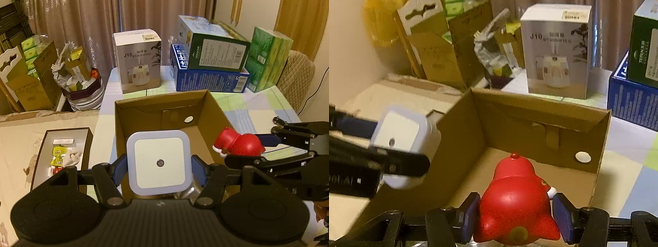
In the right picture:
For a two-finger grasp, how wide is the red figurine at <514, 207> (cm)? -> 3.8
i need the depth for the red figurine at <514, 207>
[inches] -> 4.6
